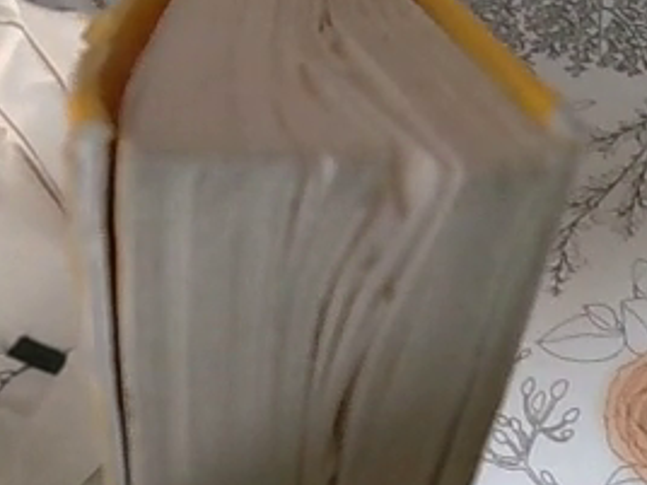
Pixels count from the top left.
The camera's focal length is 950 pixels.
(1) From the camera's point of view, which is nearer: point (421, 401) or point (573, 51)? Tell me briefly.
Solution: Looking at point (421, 401) and point (573, 51), the camera sits closer to point (421, 401).
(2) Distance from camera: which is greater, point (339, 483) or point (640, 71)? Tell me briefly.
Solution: Of the two, point (339, 483) and point (640, 71), the farther is point (640, 71).
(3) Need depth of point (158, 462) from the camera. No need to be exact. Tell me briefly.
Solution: In camera coordinates, point (158, 462) has a depth of 5 cm.
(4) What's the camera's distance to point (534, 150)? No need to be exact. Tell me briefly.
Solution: In this image, the depth of point (534, 150) is roughly 5 cm.
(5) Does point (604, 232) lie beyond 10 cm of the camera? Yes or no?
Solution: Yes.
